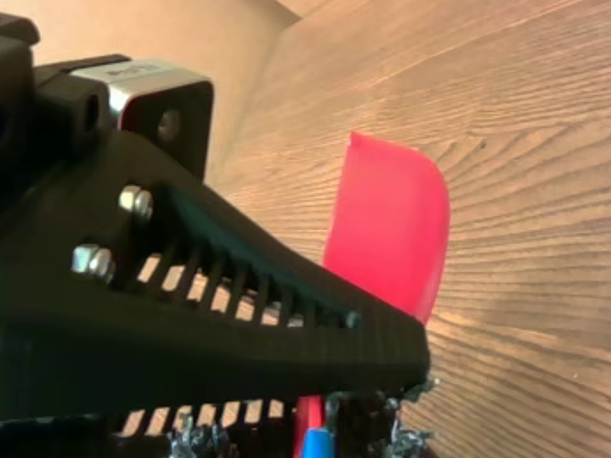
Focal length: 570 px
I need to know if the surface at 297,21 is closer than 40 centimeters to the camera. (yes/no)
no
